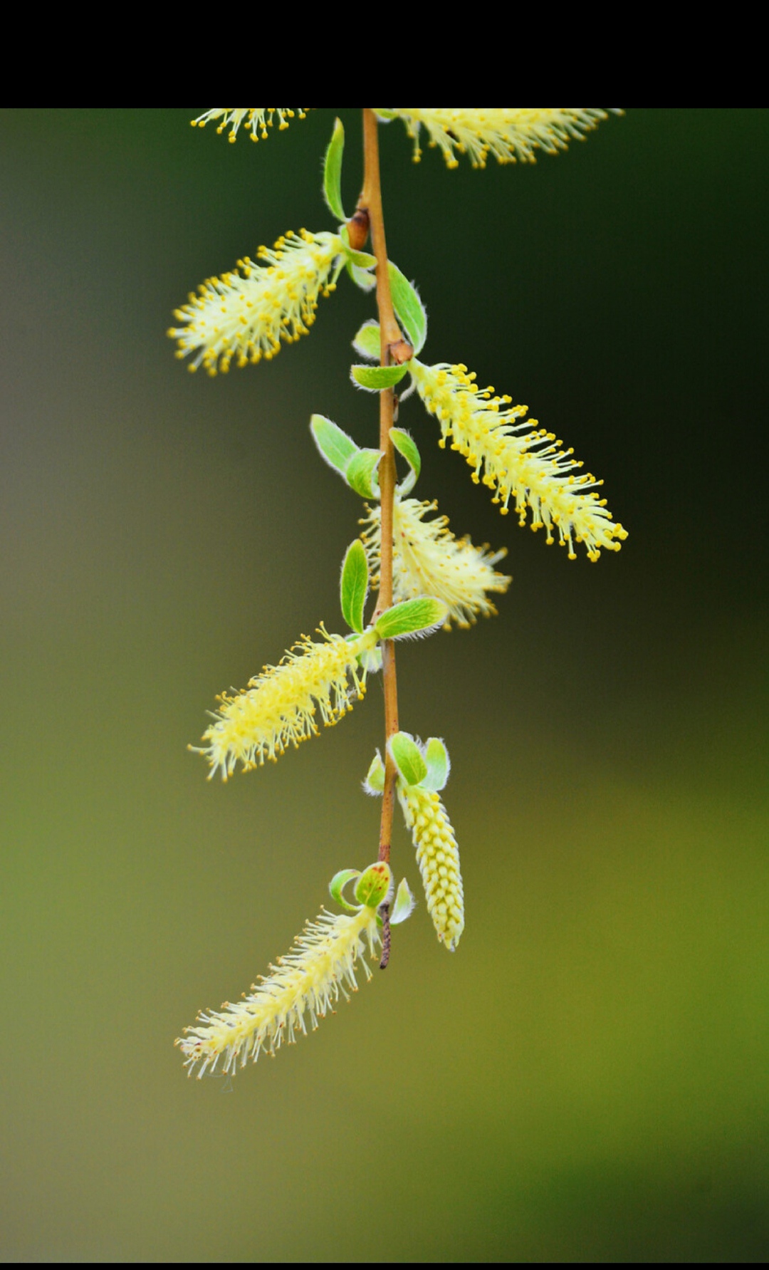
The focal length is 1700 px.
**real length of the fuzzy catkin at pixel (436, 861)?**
Around 2 cm.

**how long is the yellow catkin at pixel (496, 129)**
Around 3 cm.

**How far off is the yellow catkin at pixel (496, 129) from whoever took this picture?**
Around 25 cm.

